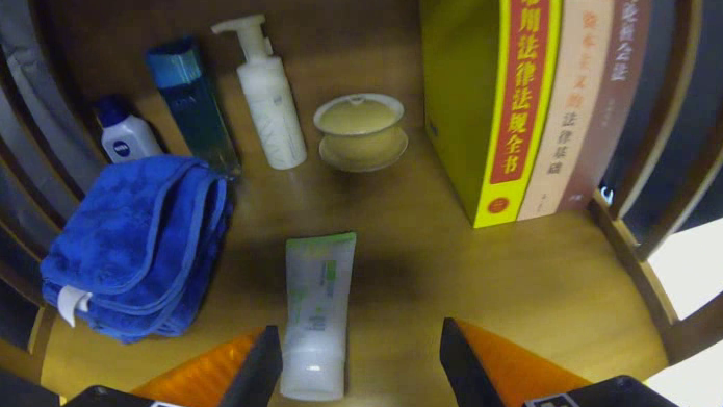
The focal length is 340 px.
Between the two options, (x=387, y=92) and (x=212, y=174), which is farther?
(x=387, y=92)

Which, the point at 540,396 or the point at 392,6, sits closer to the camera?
the point at 540,396

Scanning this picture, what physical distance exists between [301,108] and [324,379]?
33.2 cm

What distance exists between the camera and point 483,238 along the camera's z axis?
297mm

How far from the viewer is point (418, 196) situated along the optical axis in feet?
1.15

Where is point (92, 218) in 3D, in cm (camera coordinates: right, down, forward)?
(-25.9, 1.7, 25.2)

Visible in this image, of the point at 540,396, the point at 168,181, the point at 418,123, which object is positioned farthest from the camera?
the point at 418,123

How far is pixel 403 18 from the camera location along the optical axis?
31.0cm

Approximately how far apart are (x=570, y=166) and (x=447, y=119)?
12.6 cm

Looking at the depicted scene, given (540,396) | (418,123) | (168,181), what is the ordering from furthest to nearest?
(418,123) > (168,181) > (540,396)

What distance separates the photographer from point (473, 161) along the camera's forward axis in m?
0.27

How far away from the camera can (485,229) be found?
1.000 ft

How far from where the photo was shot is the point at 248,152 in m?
0.44

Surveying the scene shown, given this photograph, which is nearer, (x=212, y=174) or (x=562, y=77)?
(x=562, y=77)

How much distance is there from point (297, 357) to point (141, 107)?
38.6 cm

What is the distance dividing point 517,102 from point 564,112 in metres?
0.04

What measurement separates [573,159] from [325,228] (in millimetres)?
239

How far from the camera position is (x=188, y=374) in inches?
3.75

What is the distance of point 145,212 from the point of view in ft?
0.78

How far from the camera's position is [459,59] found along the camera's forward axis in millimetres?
236

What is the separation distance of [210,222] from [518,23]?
29.4cm

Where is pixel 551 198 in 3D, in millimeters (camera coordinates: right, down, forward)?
(176, -5, 280)

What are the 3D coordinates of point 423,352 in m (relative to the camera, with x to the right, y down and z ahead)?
(0.046, 0.126, 0.226)
